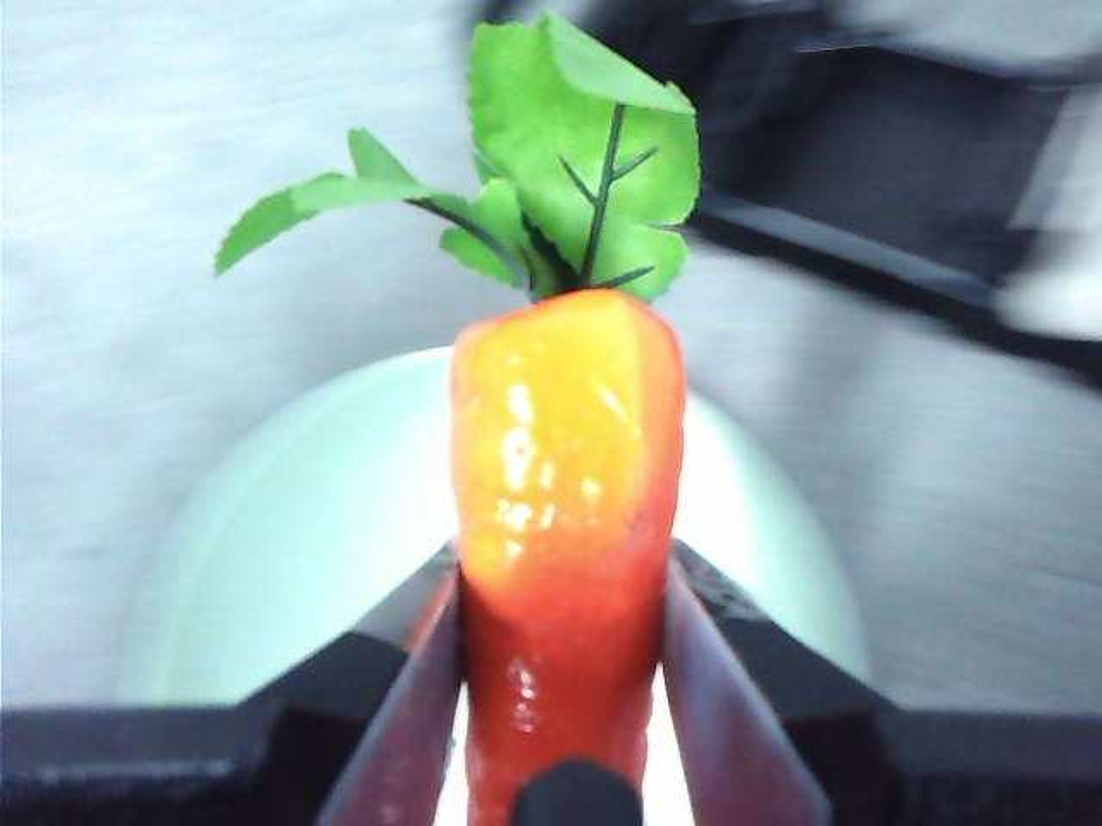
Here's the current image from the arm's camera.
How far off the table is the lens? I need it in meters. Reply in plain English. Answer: It's 0.244 m up.
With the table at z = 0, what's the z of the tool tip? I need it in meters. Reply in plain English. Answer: The tips are 0.115 m up.
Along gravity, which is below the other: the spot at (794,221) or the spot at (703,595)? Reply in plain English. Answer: The spot at (794,221) is lower.
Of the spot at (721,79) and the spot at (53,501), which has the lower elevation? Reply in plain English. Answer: It's the spot at (53,501).
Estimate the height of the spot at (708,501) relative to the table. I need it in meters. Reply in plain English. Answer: Its height is 0.000 m.
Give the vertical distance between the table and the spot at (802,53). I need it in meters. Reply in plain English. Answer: It's 0.023 m up.
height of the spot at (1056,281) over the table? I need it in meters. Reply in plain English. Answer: Its height is 0.018 m.
